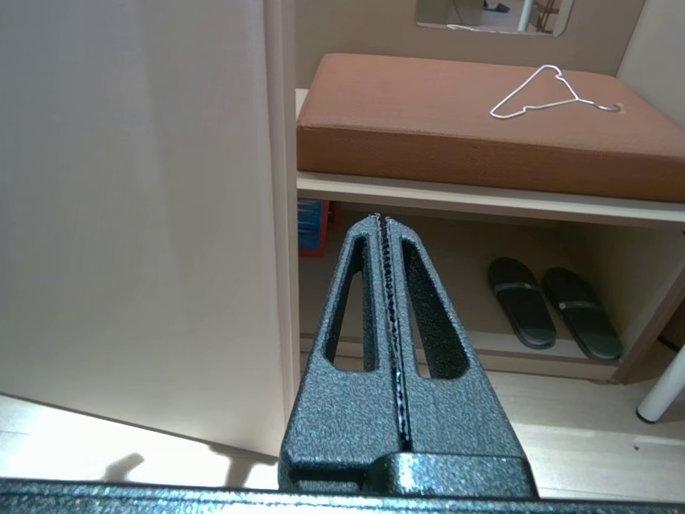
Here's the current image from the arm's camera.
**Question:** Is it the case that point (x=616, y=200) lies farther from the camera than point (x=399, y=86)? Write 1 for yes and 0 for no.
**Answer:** 0

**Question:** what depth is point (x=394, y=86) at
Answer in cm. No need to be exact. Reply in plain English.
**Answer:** Roughly 92 cm from the viewpoint.

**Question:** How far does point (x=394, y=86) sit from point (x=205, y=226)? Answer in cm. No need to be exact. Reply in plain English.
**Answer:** Around 55 cm.

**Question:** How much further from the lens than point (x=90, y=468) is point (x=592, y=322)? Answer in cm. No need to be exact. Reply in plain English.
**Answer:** Looks like 20 cm.

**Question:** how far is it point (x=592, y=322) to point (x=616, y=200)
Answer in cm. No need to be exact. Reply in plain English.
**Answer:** About 33 cm.

